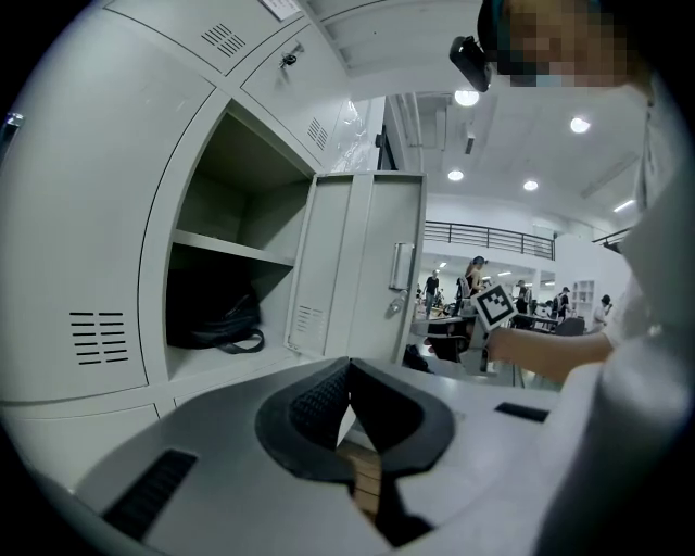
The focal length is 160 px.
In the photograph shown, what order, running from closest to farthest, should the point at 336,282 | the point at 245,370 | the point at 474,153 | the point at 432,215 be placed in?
the point at 245,370 < the point at 336,282 < the point at 474,153 < the point at 432,215

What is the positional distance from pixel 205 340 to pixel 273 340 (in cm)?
17.4

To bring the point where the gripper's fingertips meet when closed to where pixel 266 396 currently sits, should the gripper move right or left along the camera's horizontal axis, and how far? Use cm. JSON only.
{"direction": "left", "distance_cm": 4.0}

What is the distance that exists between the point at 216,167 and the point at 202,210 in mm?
135

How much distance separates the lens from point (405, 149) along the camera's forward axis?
365.7 cm

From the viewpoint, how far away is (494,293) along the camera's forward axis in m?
0.216

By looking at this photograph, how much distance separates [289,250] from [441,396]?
17.61 inches

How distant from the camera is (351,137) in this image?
16.42 inches

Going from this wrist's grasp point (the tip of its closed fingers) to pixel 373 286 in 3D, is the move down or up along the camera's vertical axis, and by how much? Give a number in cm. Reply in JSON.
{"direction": "up", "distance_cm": 3.4}

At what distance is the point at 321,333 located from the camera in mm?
366

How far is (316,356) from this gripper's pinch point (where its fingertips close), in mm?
296

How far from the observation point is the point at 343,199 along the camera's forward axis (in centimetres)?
38.5

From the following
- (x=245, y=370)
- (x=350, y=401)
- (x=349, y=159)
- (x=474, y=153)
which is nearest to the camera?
(x=350, y=401)

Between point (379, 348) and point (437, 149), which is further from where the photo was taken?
point (437, 149)

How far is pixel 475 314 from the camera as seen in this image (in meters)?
0.234

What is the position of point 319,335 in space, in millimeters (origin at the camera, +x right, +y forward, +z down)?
(-63, 367, 135)

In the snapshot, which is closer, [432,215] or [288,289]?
[288,289]

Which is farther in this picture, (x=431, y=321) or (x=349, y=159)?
(x=349, y=159)

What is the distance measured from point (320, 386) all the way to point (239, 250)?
239mm

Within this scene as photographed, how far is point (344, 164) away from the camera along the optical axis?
42.2cm

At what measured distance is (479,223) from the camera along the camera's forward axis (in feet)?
15.085

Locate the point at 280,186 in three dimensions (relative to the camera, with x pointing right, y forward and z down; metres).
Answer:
(-0.204, 0.449, -0.282)

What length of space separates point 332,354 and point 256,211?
19.96 inches

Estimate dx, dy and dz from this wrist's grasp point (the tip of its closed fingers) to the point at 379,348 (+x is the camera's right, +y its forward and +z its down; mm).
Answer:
(62, 219, 98)

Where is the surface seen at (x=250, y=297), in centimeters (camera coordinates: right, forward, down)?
(-25.2, 39.2, 5.2)

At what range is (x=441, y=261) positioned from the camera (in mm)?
5556

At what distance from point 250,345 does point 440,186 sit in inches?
256.20
